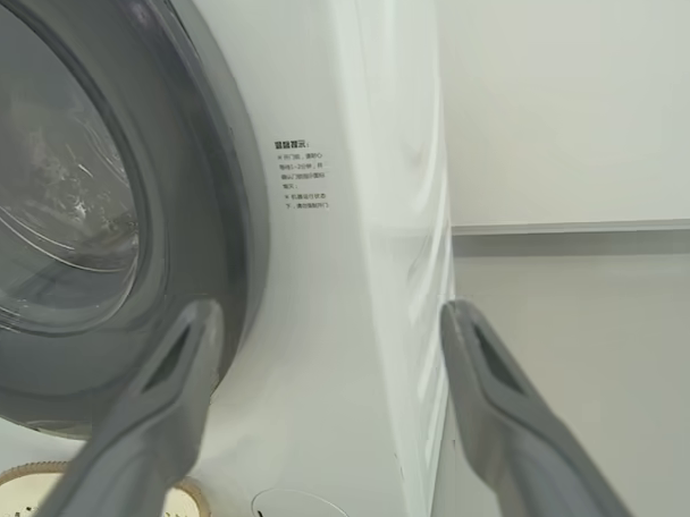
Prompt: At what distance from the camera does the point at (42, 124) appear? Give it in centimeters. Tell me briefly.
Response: Measured from the camera, the point at (42, 124) is 44.7 cm away.

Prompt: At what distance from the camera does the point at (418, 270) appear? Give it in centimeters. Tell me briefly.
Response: Measured from the camera, the point at (418, 270) is 54.4 cm away.

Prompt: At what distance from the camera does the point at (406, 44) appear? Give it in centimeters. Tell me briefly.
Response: Measured from the camera, the point at (406, 44) is 50.6 cm away.

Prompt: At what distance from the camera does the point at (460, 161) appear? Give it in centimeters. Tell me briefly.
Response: Measured from the camera, the point at (460, 161) is 97.3 cm away.

